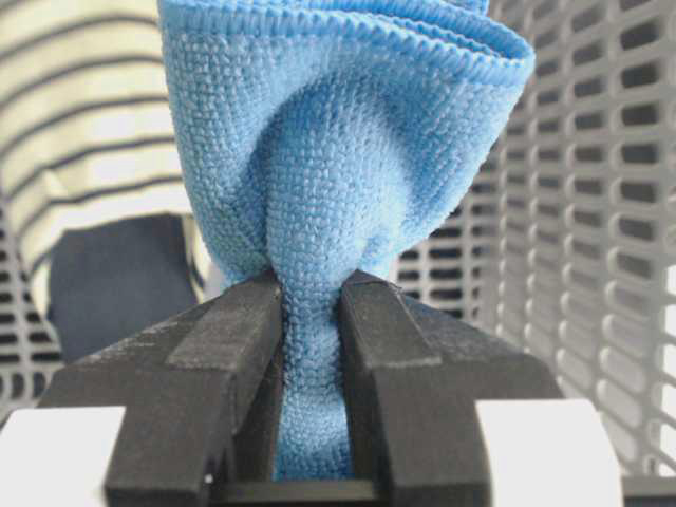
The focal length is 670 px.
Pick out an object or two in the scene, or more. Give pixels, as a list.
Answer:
- blue cloth (338, 148)

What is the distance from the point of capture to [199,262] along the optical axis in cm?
37.9

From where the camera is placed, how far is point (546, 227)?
0.37 metres

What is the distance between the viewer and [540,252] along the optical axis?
14.84 inches

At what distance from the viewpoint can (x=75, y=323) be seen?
0.37m

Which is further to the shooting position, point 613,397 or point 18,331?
point 18,331

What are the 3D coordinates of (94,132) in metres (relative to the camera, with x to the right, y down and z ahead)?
(-0.113, -0.057, 0.326)

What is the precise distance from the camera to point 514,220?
40.8 centimetres

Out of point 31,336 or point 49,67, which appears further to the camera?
point 31,336

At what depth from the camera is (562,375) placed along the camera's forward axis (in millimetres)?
360

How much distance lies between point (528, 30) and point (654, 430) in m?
0.21

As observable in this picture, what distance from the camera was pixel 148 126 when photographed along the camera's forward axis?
332 mm

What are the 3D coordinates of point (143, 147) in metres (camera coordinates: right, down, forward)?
(-0.091, -0.051, 0.333)

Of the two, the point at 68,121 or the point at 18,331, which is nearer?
the point at 68,121

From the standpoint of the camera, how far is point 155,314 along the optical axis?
37.6cm

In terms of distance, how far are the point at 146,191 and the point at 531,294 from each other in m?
0.22

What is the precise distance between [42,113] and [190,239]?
101 mm

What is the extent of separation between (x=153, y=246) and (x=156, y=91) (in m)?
0.09
